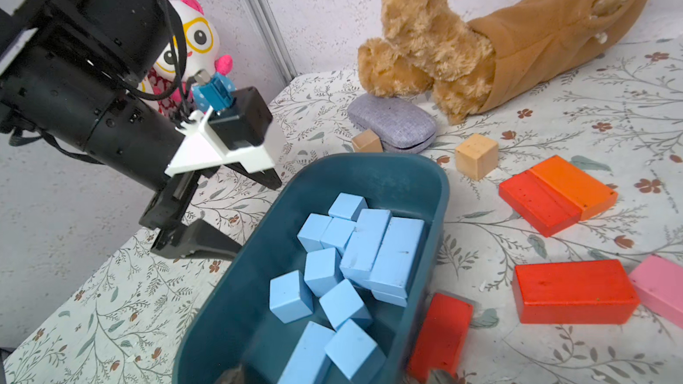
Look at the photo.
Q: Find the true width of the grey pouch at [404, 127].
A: 2.3 inches
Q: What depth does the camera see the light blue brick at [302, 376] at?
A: 8.5 inches
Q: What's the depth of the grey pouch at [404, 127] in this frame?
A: 13.7 inches
